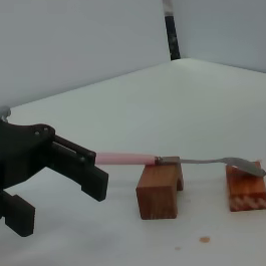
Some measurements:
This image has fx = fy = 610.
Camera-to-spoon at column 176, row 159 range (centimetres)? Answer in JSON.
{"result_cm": 52.6}

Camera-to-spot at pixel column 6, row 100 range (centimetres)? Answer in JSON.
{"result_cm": 87.9}

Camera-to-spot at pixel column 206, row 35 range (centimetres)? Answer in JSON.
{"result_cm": 93.4}

